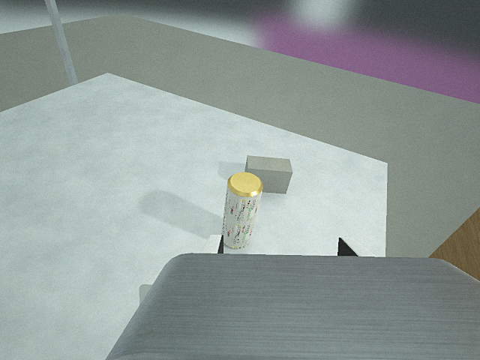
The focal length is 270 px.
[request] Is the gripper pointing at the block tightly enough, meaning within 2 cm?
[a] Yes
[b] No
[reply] b
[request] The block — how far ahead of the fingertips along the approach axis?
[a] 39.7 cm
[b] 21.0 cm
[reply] a
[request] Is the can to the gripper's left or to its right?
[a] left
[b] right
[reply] a
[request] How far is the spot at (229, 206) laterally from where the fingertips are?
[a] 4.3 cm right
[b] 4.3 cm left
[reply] b
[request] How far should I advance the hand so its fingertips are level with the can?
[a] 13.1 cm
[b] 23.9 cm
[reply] b
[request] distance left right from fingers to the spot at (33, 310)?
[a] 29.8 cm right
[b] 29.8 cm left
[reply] b
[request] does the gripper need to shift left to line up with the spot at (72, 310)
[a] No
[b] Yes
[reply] b
